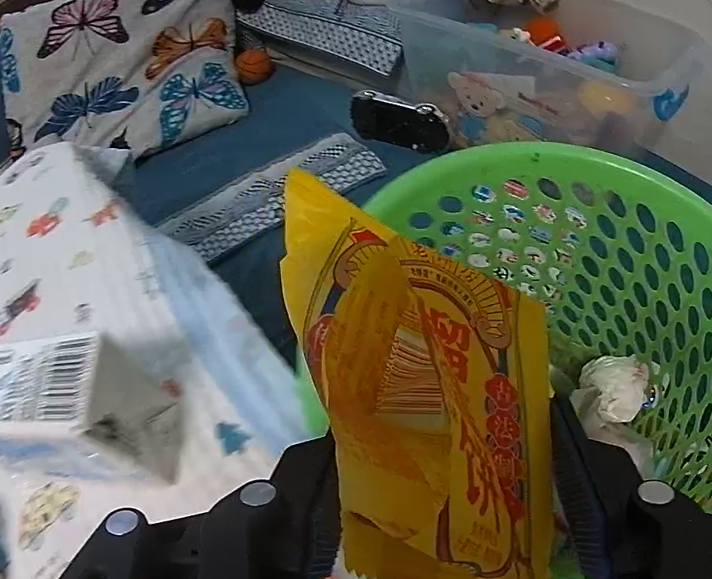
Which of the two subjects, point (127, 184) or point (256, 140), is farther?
point (256, 140)

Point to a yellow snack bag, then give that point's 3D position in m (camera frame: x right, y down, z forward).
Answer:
(431, 378), at (0.016, 0.020, 0.101)

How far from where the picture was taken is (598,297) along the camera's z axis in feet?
1.078

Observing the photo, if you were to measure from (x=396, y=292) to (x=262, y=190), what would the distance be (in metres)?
0.709

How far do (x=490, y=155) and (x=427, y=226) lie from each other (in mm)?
59

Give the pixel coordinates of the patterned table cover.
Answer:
[31,263]

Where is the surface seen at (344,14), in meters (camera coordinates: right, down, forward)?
(-0.046, -0.543, 0.834)

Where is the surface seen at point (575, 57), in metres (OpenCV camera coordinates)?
(0.334, -0.376, 0.631)

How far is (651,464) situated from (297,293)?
1.031 ft

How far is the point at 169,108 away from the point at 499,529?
3.251 ft

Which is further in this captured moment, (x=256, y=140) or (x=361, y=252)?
(x=256, y=140)

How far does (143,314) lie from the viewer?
0.242 meters

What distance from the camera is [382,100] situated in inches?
29.15

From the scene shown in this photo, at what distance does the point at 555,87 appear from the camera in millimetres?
520

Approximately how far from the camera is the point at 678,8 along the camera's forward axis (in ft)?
1.715

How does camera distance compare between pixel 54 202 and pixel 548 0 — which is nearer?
pixel 54 202

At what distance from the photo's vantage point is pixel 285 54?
1.042 m

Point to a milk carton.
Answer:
(63, 410)

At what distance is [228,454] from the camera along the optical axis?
0.188 m

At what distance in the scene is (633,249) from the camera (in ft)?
0.934
